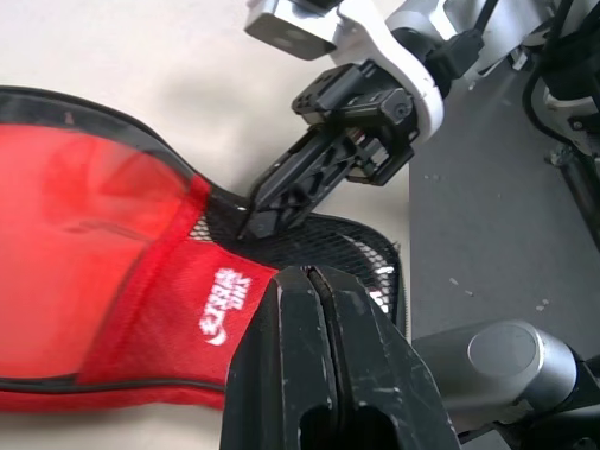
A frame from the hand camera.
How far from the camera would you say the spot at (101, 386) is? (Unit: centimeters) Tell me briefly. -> Its depth is about 17.9 cm.
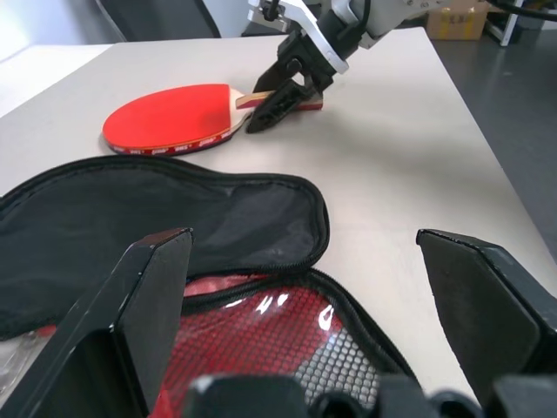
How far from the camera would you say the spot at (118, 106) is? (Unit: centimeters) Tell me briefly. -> Its depth is about 46.2 cm.
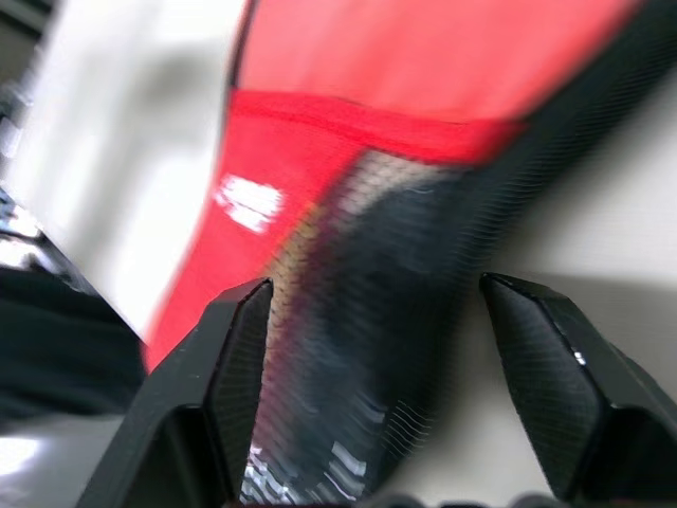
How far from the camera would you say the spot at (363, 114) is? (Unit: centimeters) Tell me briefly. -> Its depth is about 12.2 cm.
